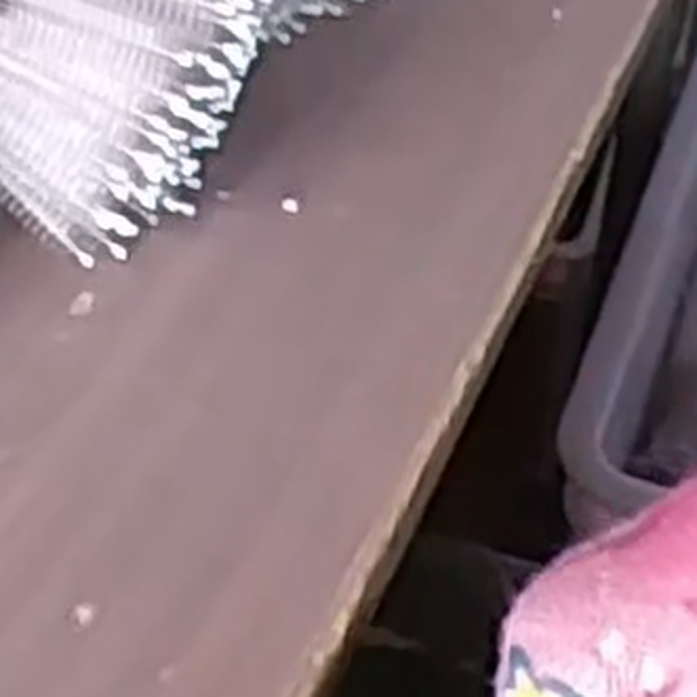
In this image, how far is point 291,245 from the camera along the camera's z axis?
459 millimetres

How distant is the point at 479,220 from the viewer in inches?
18.41

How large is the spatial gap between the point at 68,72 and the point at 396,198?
0.349 feet

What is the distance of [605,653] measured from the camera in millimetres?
258

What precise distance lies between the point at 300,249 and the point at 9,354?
87 mm

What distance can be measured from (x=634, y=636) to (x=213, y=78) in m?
0.219

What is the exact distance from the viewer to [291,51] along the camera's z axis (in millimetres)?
525

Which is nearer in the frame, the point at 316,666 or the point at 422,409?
the point at 316,666

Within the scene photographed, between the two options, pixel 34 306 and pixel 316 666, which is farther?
pixel 34 306

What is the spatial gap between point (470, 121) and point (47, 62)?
0.140 meters

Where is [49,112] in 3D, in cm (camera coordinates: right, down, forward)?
(-7.6, -6.0, 41.5)

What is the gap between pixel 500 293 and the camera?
17.38 inches

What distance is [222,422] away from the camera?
407 mm

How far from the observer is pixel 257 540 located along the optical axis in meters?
0.380

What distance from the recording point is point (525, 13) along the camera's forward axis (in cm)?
55.4

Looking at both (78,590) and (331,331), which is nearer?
(78,590)

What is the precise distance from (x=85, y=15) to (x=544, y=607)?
0.728 ft

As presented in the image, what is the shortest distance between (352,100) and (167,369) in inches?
4.96

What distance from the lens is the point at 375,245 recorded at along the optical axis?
1.511ft

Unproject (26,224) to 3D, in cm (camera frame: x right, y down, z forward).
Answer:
(-8.5, -3.3, 43.4)

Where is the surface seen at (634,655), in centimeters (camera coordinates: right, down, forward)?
(4.3, 4.5, 25.5)
